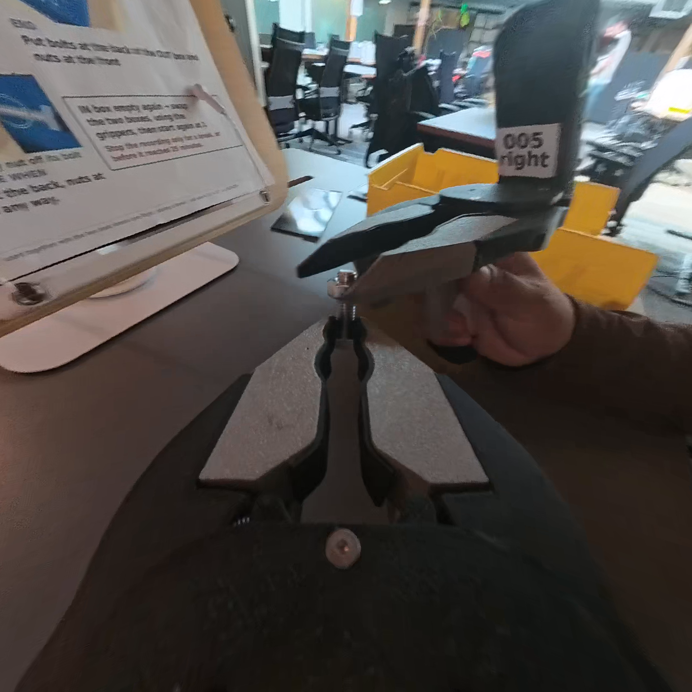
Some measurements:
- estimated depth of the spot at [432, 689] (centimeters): 3.7
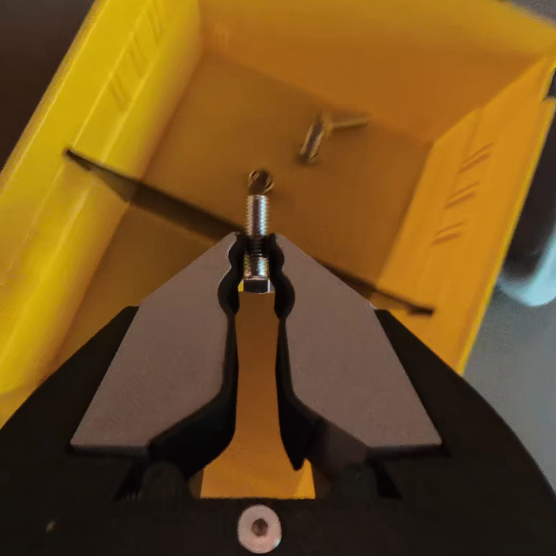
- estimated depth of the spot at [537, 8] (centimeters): 30.6
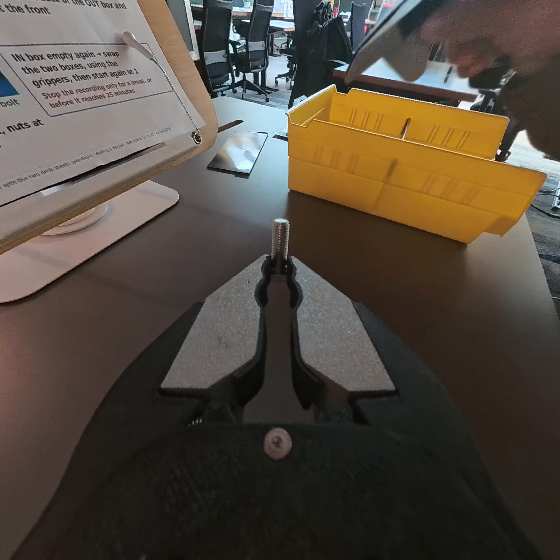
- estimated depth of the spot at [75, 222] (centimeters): 26.9
